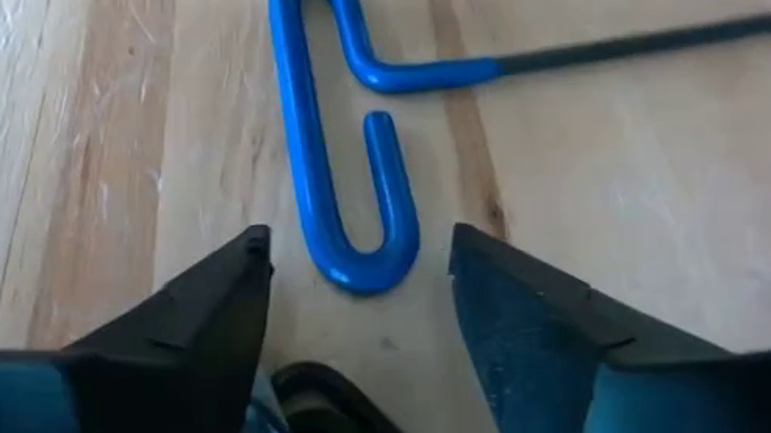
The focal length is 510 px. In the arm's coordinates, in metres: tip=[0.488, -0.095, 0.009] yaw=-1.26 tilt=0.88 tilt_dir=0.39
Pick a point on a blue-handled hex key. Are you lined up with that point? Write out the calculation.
Blue-handled hex key: at (305, 122)
Spot straight below the gripper: (367, 261)
Offset right in the image ≈ -0.014 m
Offset up in the image ≈ 0.037 m
Image right, in the arm's axes = (cos(yaw), sin(yaw)) = (cos(-1.26), sin(-1.26)) = (0.306, -0.952)
Image up, in the arm's axes = (-sin(yaw), cos(yaw)) = (0.952, 0.306)
Move = offset right × image right + offset up × image up = -0.014 × (0.306, -0.952) + 0.037 × (0.952, 0.306) = (0.031, 0.025) m
Goal = tip + move = (0.488, -0.095) + (0.031, 0.025) = (0.519, -0.070) m
Length of the move = √(0.031² + 0.025²) = 0.040 m
Lined up (within 0.02 m)? 0.040 ≥ 0.02, so no
